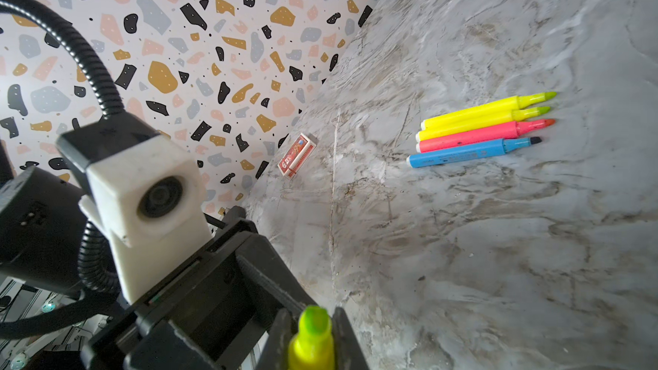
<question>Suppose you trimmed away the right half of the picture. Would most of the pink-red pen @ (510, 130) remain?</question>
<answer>no</answer>
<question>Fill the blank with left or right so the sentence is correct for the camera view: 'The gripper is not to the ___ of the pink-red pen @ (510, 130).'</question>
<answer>right</answer>
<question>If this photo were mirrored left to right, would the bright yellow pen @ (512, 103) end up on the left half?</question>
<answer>yes</answer>
